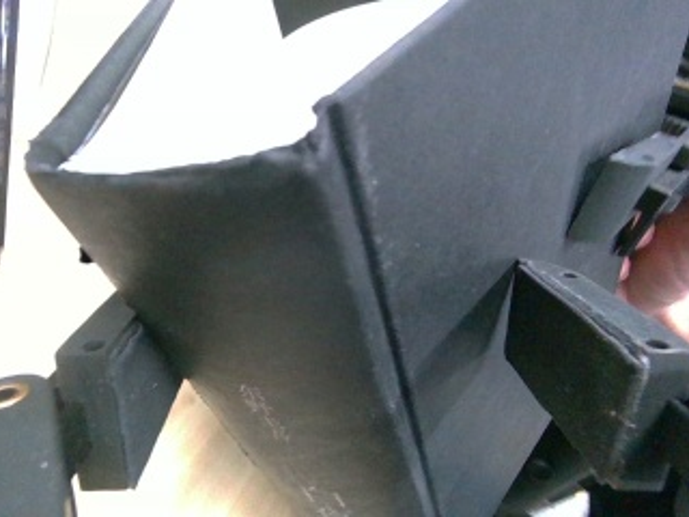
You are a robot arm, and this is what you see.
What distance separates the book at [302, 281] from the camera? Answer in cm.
6.3 cm
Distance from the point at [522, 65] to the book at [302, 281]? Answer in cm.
4.4 cm
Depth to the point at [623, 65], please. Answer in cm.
11.9 cm
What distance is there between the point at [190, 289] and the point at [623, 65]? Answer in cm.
11.8 cm
